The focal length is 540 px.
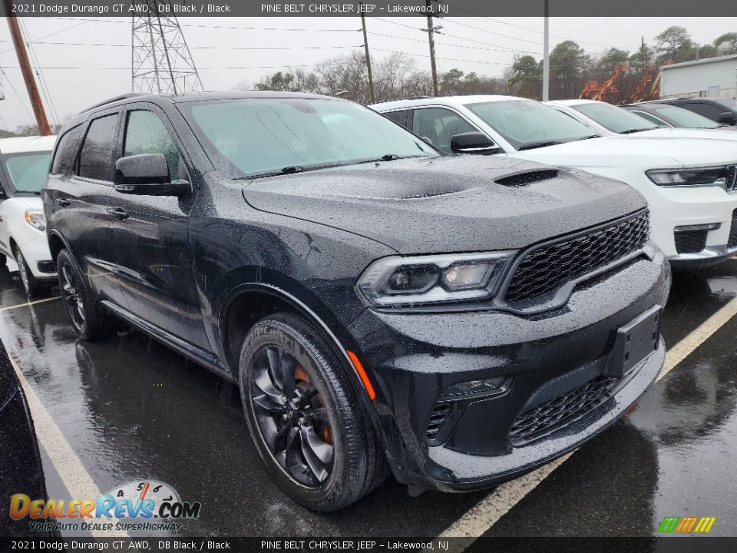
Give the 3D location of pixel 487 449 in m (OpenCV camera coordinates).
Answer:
(0.40, 0.58, 1.83)

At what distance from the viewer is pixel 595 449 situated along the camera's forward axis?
260 cm

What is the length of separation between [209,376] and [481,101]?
408 cm

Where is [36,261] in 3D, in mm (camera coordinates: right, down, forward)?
(-3716, -168, 6066)

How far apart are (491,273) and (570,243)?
0.38 metres

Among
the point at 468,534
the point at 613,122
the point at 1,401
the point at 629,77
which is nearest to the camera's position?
the point at 1,401

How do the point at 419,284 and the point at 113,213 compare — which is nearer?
the point at 419,284

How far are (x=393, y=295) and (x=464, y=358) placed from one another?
0.32 metres

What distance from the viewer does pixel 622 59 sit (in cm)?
7269

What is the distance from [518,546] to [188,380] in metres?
2.57

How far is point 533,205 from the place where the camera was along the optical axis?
2.06m

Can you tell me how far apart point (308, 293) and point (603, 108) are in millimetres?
7193

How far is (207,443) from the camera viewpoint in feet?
9.75

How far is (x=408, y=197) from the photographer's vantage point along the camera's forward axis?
2168 millimetres

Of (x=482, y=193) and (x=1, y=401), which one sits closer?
(x=1, y=401)

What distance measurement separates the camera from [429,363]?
1.74m

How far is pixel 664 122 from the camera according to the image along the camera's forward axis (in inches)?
393

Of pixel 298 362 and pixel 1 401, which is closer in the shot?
pixel 1 401

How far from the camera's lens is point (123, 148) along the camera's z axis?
3518mm

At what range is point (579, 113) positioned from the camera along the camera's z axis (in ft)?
23.2

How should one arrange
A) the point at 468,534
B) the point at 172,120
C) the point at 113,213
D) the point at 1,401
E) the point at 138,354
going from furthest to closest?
the point at 138,354
the point at 113,213
the point at 172,120
the point at 468,534
the point at 1,401

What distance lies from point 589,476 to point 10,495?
7.19 ft

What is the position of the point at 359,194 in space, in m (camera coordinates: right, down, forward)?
(-0.04, -0.33, 2.21)
